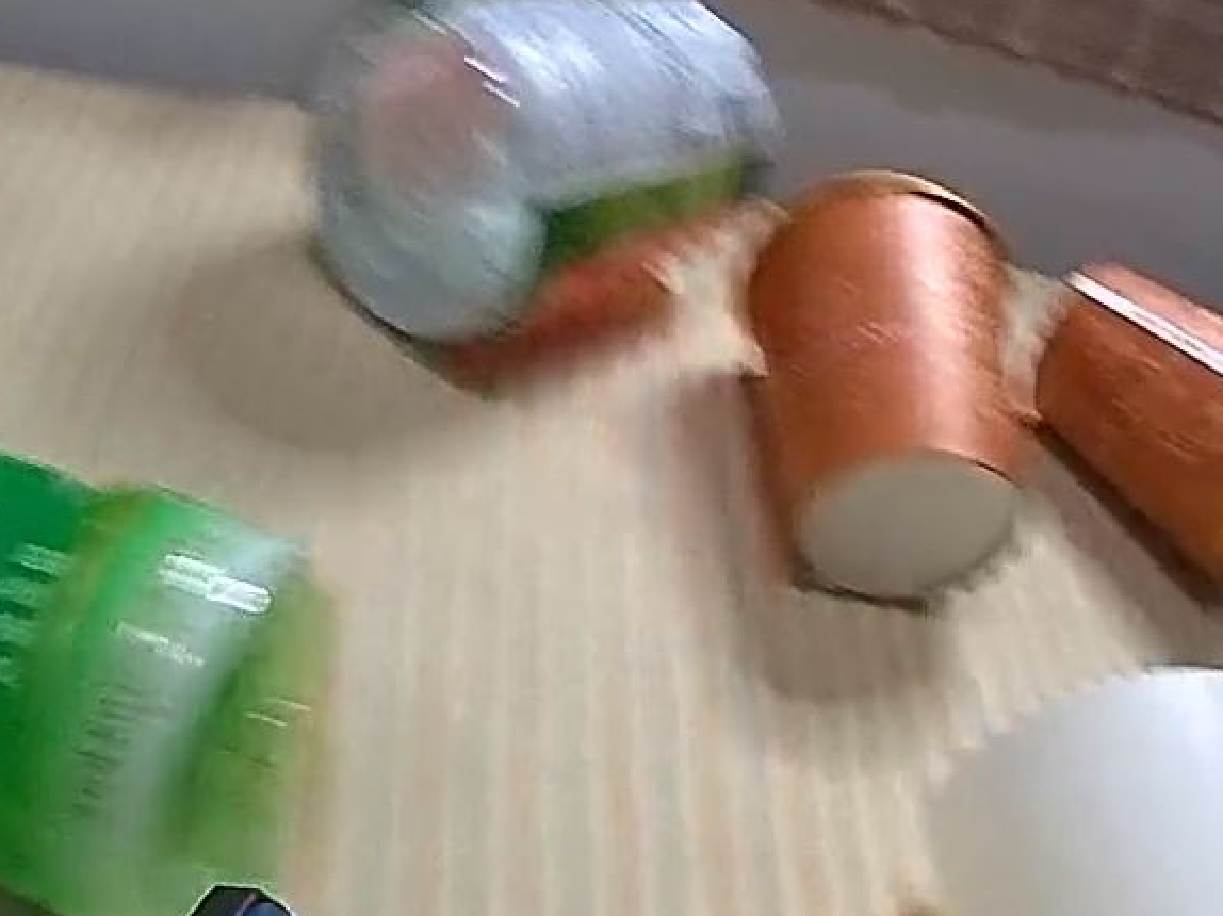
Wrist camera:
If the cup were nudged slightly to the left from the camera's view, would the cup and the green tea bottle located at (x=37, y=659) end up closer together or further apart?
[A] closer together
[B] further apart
A
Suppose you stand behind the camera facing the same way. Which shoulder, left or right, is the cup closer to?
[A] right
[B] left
A
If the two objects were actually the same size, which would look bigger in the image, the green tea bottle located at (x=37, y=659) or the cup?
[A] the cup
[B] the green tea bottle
B
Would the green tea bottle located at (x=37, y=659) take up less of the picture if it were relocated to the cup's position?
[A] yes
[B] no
A
